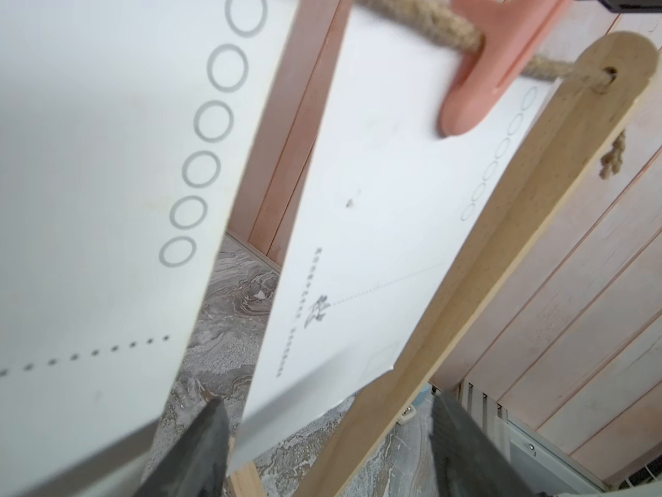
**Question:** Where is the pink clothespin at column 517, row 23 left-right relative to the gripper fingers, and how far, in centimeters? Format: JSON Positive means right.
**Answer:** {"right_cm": 3.9}

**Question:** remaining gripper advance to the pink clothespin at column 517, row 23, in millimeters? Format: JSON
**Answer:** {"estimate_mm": 19}

